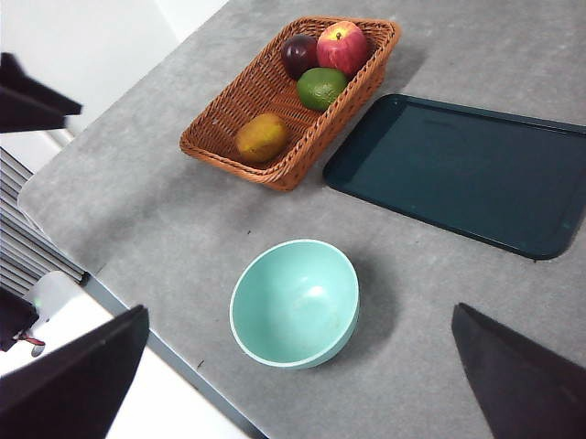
> Relative to the golden fruit near [262, 135], is a rightward gripper move in the camera view a move away from or toward it?
away from
> Would the dark flat tray near [462, 173] mostly fit inside a crop of the image's left half?
no
